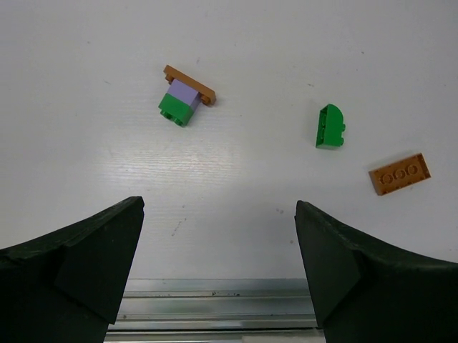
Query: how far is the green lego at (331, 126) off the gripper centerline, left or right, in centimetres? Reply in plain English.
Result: With respect to the gripper tips, the lateral displacement of the green lego at (331, 126) is 12.0 cm right.
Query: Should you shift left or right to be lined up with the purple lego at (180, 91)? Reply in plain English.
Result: To grasp the purple lego at (180, 91), the jaws have to slide left.
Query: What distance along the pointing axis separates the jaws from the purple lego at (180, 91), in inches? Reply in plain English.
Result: The fingertips would draw even with the purple lego at (180, 91) after a forward move of 7.5 in.
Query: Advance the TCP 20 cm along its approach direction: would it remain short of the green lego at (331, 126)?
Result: No.
